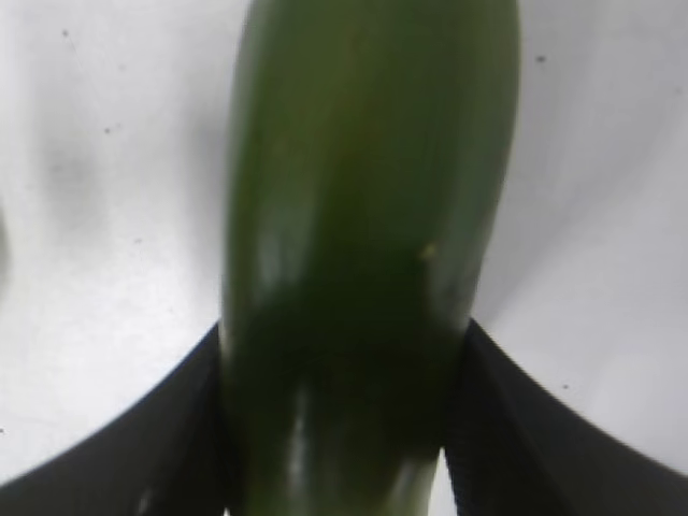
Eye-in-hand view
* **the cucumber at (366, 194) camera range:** 7.3 cm
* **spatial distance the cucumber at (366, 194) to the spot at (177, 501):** 4.9 cm
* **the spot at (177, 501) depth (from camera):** 7.1 cm
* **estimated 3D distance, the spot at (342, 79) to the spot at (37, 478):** 6.2 cm
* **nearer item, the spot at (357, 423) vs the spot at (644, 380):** the spot at (357, 423)
